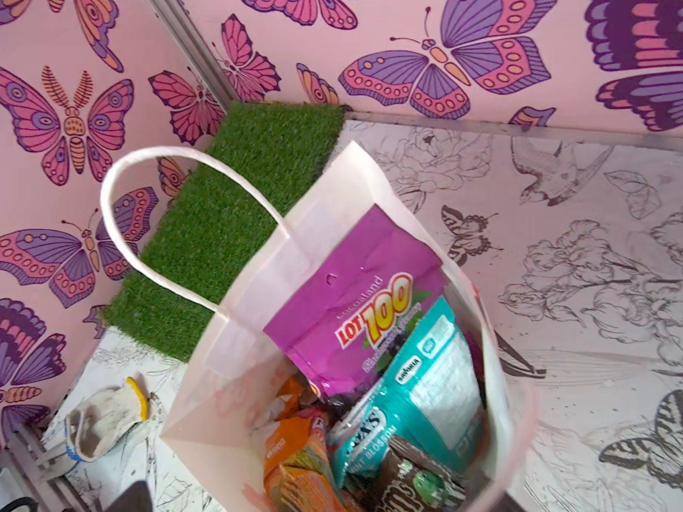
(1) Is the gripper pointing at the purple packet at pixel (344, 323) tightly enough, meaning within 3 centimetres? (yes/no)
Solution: No.
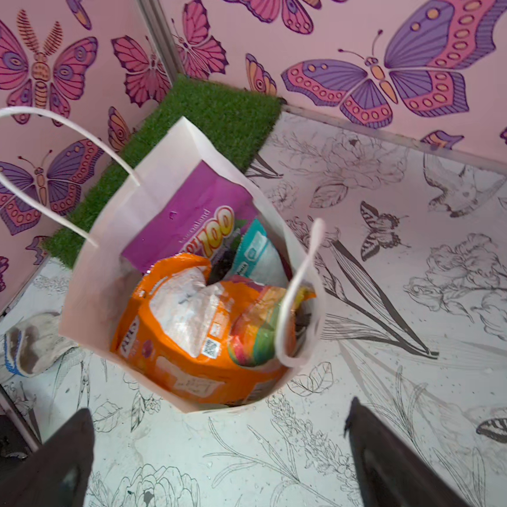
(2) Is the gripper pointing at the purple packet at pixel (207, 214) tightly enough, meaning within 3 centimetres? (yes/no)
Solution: Yes.
